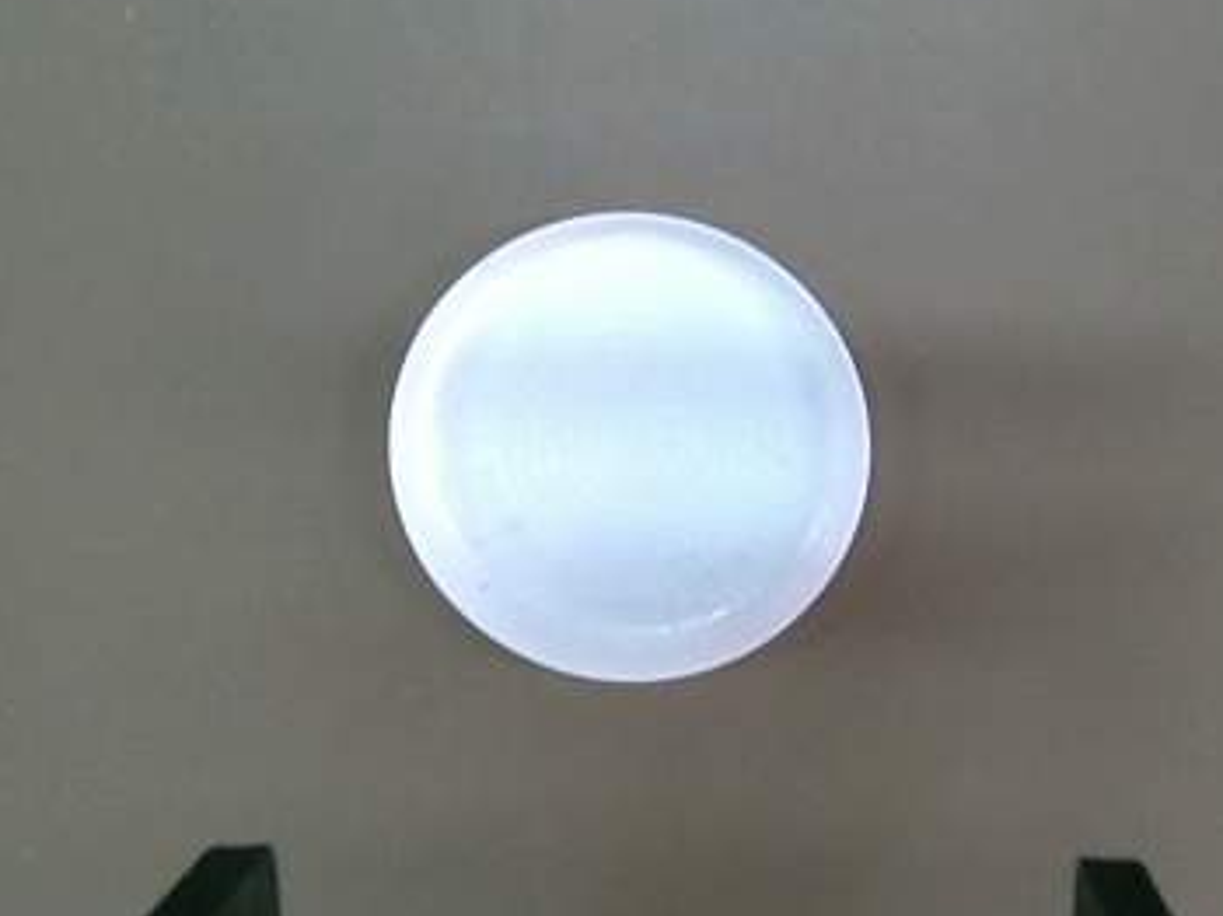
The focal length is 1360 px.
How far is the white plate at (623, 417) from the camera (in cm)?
52.5
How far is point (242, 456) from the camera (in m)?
0.54
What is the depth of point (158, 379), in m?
0.53
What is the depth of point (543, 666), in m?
0.56
